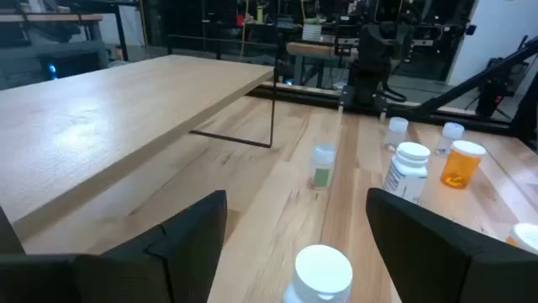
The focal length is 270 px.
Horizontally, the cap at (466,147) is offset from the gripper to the right.
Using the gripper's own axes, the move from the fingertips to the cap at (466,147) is 28.5 centimeters to the right, 7.5 centimeters down and 29.5 centimeters forward.
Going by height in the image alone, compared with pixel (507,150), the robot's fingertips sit lower.
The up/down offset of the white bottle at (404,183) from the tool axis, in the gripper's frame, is 10.2 centimeters down.
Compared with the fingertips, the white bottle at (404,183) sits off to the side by 16.4 centimeters to the right.
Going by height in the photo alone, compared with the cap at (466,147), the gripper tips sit lower.
